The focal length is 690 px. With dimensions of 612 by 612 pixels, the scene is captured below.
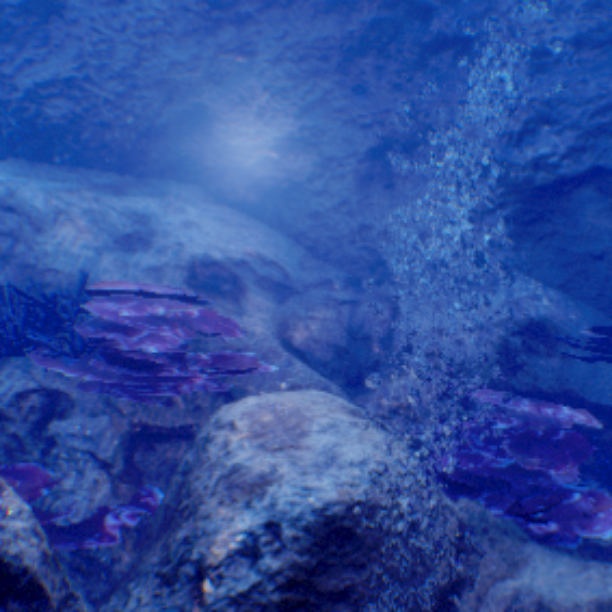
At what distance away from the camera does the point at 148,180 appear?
7650 mm

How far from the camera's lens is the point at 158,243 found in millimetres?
6953

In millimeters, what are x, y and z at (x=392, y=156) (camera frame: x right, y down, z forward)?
(926, -1489, 7124)

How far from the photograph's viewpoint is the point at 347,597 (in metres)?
3.32

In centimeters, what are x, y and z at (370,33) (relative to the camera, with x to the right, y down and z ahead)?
(68, -258, 685)

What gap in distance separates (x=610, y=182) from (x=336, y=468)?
4.51 metres

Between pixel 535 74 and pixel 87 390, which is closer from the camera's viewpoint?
pixel 87 390

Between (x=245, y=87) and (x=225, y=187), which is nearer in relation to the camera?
(x=245, y=87)

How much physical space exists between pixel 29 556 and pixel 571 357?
4.82m

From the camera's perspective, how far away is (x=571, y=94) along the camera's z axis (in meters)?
6.52

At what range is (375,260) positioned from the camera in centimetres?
708

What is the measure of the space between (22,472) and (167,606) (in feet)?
6.31

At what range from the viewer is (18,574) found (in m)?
3.22

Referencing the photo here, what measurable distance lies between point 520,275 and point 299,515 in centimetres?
410

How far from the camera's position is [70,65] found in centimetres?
707

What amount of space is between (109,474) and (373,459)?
2.05 meters

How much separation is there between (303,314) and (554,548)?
124 inches

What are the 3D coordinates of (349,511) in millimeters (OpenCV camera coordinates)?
(232, 1043, 3429)

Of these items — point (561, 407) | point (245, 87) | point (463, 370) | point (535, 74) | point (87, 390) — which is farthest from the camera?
point (245, 87)

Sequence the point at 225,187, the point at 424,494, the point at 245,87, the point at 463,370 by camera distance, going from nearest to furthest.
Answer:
the point at 424,494 < the point at 463,370 < the point at 245,87 < the point at 225,187

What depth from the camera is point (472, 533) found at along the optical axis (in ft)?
14.0

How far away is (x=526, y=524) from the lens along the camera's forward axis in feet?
14.2

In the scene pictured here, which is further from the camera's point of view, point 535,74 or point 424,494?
point 535,74
